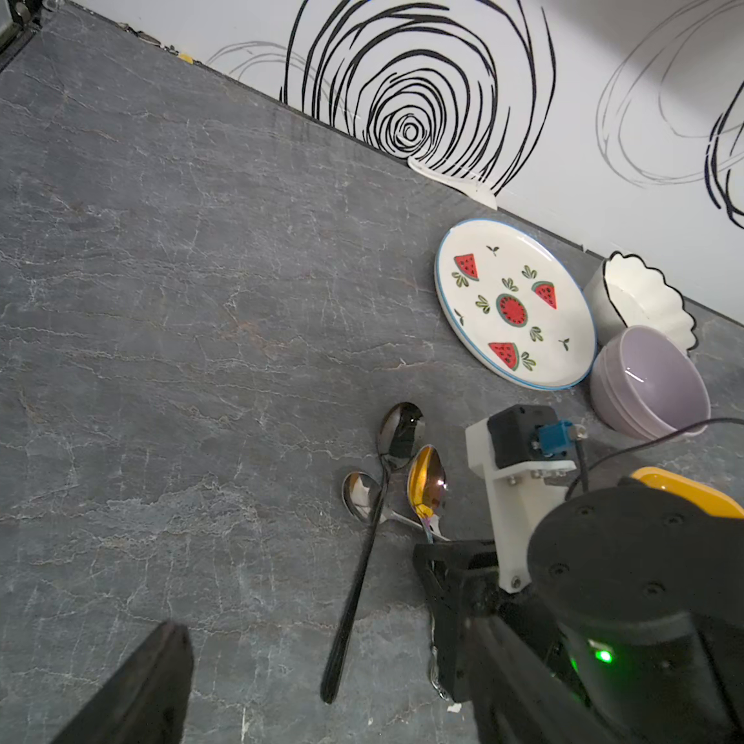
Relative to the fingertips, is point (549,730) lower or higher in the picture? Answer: lower
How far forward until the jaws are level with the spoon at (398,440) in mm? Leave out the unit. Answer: 234
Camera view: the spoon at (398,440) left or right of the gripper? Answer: right
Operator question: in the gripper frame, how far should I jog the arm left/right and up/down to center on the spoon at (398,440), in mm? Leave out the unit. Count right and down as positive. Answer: (58, 103)
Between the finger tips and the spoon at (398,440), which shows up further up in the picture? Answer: the spoon at (398,440)
